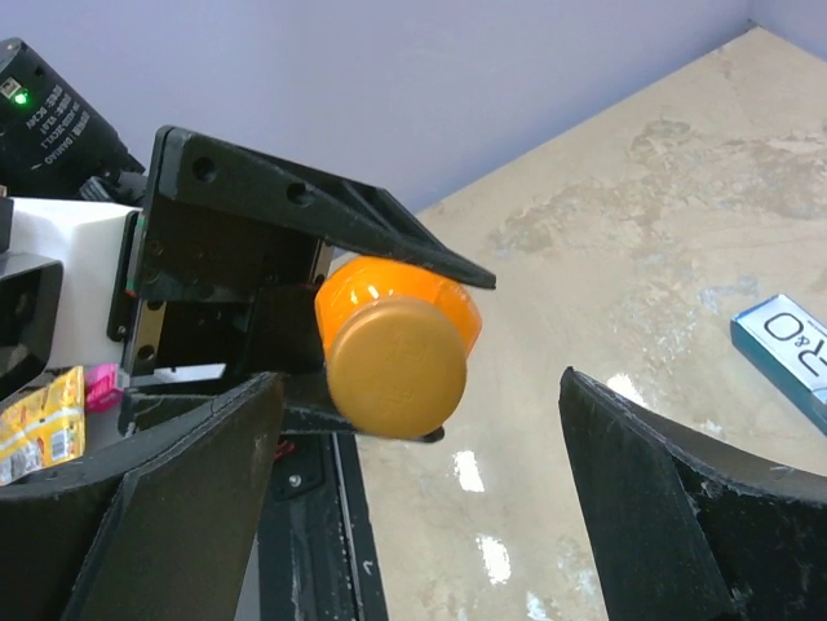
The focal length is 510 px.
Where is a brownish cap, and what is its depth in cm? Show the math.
Location: (397, 355)
Opposite edges: (396, 296), (396, 436)
Apparent span = 436 - 296 = 140 px
Actual span: about 3.9 cm
Distance from the camera = focal length * actual span / apparent span = 510 * 3.9 / 140 = 14.2 cm
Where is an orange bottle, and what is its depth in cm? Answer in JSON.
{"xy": [401, 326], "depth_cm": 13.7}
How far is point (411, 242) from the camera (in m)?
0.194
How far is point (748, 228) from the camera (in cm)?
53.6
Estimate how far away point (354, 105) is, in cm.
67.1
